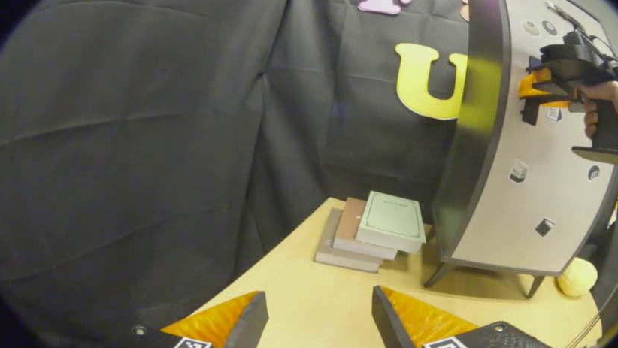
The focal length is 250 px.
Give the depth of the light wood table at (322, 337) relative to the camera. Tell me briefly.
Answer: 13.1 in, roughly.
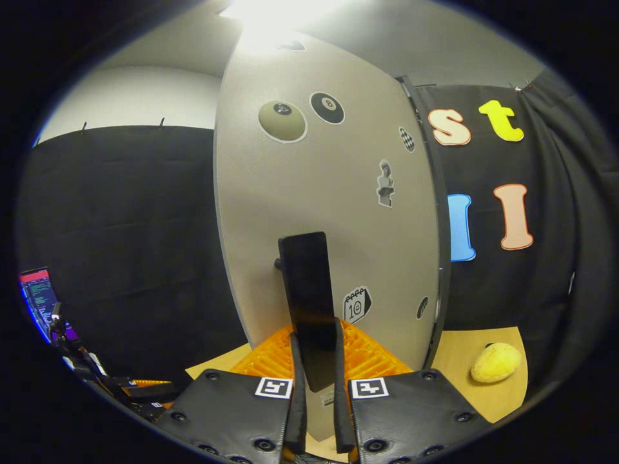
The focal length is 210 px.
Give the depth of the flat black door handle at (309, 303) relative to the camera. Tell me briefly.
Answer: 4.5 in, roughly.
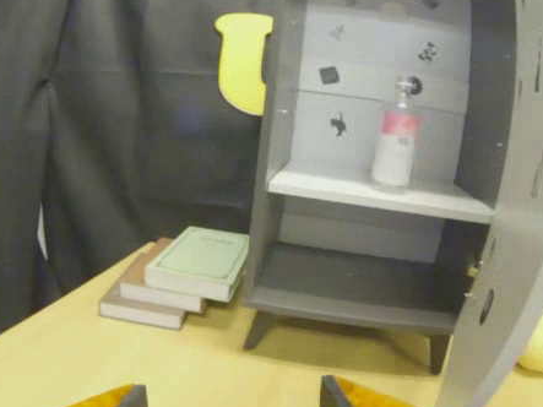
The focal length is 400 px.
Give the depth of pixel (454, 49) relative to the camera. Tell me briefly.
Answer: 17.9 in, roughly.
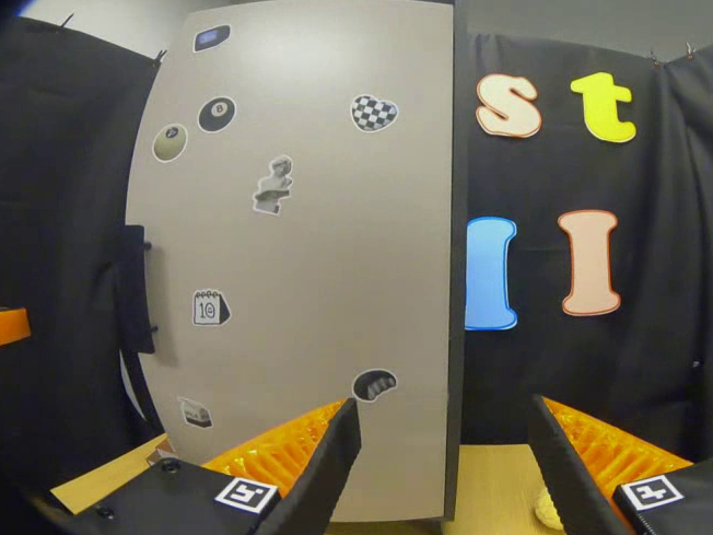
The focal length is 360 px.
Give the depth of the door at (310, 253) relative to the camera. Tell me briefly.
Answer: 13.2 in, roughly.
